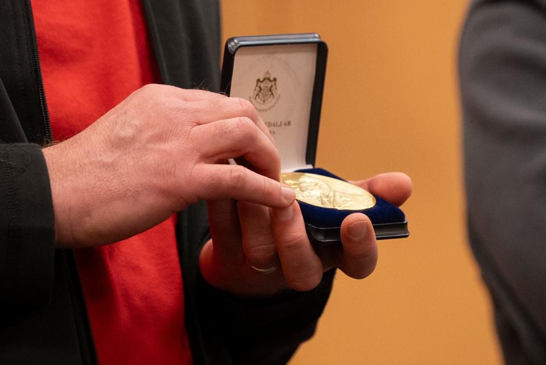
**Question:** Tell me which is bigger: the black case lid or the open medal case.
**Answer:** open medal case

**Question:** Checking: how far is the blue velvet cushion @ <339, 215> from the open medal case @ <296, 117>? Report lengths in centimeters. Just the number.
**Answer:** 12.2

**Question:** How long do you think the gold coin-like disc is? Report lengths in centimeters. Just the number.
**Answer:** 6.1

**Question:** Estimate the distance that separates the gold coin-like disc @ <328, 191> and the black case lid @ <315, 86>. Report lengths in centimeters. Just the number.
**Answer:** 8.3

